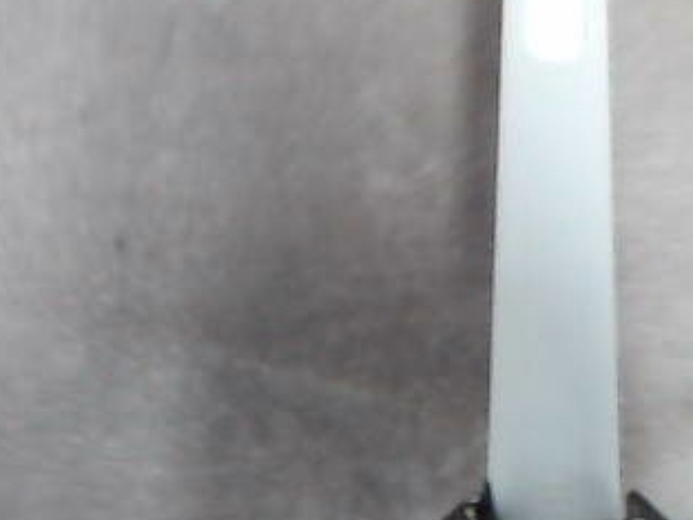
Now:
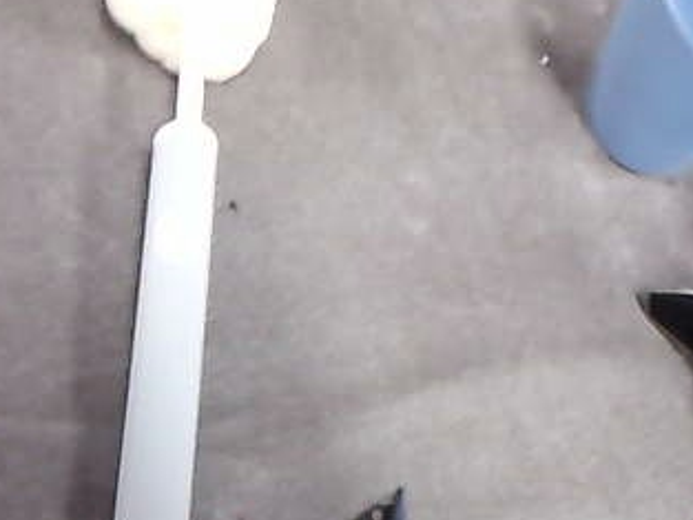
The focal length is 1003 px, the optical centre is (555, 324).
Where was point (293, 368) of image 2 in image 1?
[624, 354]
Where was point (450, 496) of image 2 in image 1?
out of view
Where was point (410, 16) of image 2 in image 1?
out of view
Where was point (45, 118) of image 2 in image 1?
out of view
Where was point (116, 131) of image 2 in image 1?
[454, 16]
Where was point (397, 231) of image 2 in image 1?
out of view
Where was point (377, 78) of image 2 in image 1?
out of view
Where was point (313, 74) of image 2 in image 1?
out of view
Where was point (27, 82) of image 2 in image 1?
out of view
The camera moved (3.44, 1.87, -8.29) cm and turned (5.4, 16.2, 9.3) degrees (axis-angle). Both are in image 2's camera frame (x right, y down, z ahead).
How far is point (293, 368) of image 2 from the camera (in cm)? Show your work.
Match in image 1: (624, 354)
Lens distortion: small
With the camera's turn undone = (624, 354) rotated by (-5.4, -16.2, -9.3) degrees = (350, 463)
Parallax in y = 463 - 368 = 95 px
Pixels from centre = 463 - 324 = 139 px
Depth = (focal length × move down - pixels from centre × move ahead) / parallax = (1003 × 1.87 - 139 × (-8.29)) / 95 = (1875.61 - (-1152.31)) / 95 = 3027.92 / 95 = 31.9 cm
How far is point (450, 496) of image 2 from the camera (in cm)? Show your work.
Match in image 1: out of view, so can't triangulate
Estimated depth ≈ 31.9 cm
